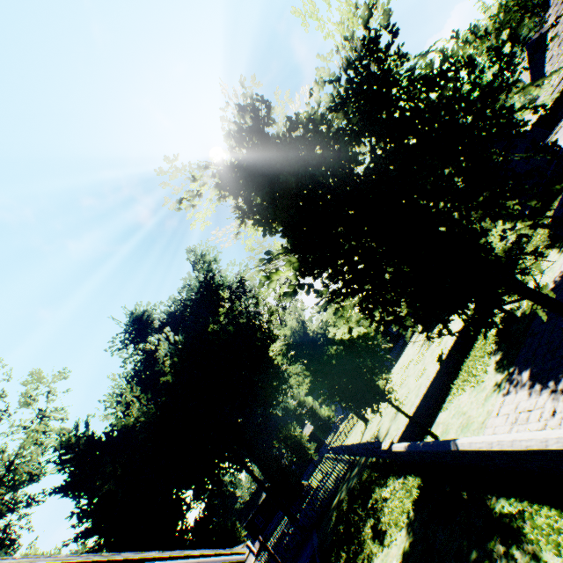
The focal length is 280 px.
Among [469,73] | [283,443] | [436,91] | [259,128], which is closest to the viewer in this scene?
[469,73]

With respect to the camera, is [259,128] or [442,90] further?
[259,128]

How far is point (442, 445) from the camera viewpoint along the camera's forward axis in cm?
790

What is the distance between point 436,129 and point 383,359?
351 inches

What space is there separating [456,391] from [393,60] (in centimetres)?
1280

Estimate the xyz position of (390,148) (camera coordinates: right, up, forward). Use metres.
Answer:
(1.50, 1.85, 3.90)

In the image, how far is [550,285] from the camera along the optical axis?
34.2 ft

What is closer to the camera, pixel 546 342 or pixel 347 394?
pixel 546 342

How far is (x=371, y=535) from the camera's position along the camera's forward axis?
10.5 m

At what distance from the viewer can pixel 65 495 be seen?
28406 mm

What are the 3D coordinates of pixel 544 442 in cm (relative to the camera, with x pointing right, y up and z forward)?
(426, -262, 457)

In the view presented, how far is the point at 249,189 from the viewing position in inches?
201

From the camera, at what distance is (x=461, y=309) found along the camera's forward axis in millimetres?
3504

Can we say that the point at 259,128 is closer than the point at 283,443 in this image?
Yes

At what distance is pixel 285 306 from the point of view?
107 ft

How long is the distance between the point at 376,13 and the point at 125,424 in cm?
2659

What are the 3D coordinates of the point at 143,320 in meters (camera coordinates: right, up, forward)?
(-19.58, -5.57, 40.03)

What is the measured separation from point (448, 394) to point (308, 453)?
32.1m

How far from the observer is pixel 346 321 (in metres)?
11.6

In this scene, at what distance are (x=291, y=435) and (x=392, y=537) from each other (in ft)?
107

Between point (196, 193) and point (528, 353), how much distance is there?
10630mm

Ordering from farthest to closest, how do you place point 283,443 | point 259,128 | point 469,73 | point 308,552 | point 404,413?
point 283,443 > point 308,552 > point 404,413 > point 259,128 > point 469,73

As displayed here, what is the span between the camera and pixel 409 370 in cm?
2681
